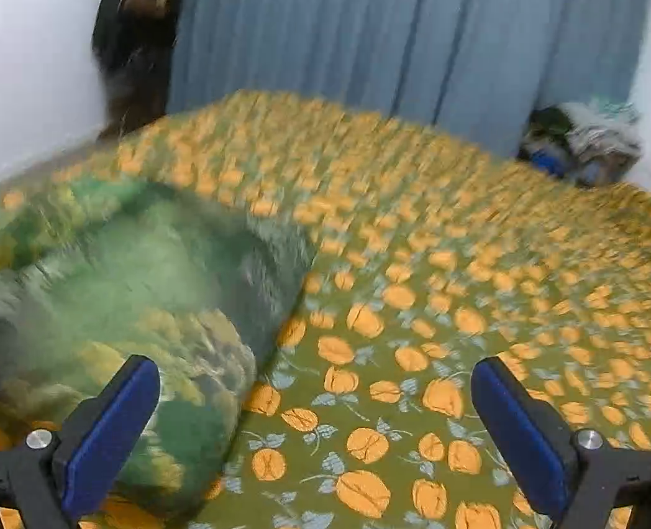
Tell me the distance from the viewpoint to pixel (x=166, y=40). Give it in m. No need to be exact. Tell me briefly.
In camera coordinates, pixel (x=166, y=40) has a depth of 1.77 m.
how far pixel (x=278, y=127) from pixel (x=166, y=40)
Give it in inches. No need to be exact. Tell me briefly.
The direct distance between pixel (x=278, y=127) and pixel (x=166, y=40) works out to 55 in.
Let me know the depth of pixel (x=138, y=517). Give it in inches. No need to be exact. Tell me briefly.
From the viewpoint of this photo, pixel (x=138, y=517) is 7 in away.
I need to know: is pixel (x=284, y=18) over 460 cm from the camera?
nope
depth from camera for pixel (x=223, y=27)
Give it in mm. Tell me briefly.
Pixel (x=223, y=27) appears at a camera distance of 1944 mm.
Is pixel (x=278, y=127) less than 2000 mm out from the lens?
yep
